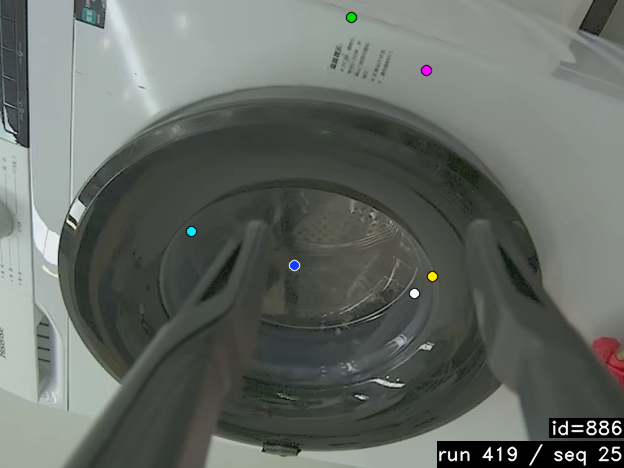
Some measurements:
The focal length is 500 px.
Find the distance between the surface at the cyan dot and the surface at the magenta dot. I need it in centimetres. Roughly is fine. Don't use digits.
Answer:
twenty-seven centimetres
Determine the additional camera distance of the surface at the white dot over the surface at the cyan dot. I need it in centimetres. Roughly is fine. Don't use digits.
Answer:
nine centimetres
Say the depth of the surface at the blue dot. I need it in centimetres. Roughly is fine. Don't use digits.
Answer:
fifty-eight centimetres
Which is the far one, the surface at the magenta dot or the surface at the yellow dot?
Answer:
the surface at the yellow dot
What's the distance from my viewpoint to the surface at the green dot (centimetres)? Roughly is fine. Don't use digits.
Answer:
thirty-eight centimetres
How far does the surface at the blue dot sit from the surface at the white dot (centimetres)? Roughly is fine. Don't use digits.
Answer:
fourteen centimetres
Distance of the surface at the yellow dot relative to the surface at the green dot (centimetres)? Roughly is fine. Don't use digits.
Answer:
twenty-seven centimetres
